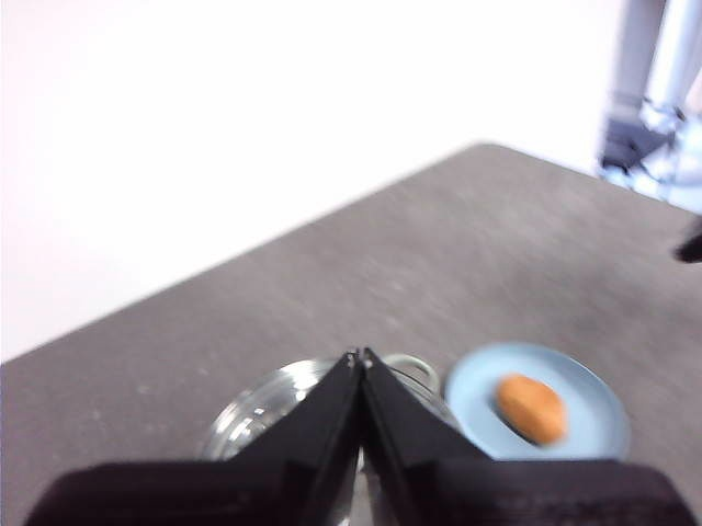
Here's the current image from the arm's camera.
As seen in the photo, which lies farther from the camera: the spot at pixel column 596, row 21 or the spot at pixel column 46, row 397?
The spot at pixel column 596, row 21
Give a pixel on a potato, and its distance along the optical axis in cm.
column 532, row 409, 55.5 cm
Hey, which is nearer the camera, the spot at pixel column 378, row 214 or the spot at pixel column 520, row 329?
The spot at pixel column 520, row 329
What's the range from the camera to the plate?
Around 61.8 cm
